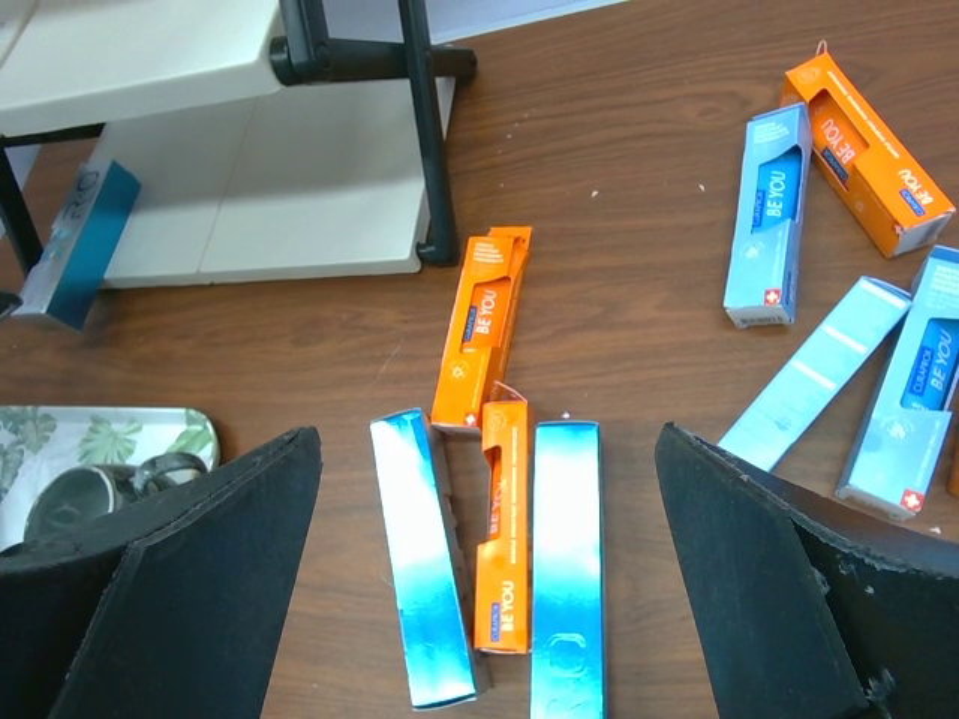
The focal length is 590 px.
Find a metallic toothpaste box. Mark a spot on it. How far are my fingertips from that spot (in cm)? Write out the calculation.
Where the fingertips would meet: at (485, 439), depth ≈ 14.9 cm
Metallic toothpaste box: at (871, 310), depth ≈ 35.8 cm
Ahead = object depth − fingertip depth = 35.8 − 14.9 = 20.9 cm
Right of the fingertips ≈ 23.5 cm
Down from the fingertips ≈ -5.3 cm
Total distance = √(ahead² + right² + down²) = √(20.9² + 23.5² + (-5.3)²) = 31.9 cm
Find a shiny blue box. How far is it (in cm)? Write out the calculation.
Position in the image: (567, 688)
Edges: (532, 569), (603, 569)
Apparent span = 603 − 532 = 71 px
True span ≈ 4.1 cm
Distance = focal length × true span / apparent span = 590 × 4.1 / 71 = 34.1 cm
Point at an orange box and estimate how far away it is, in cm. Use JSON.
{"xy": [896, 202], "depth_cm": 37.8}
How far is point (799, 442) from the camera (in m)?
0.379
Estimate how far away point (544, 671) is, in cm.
32.9
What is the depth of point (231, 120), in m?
0.638
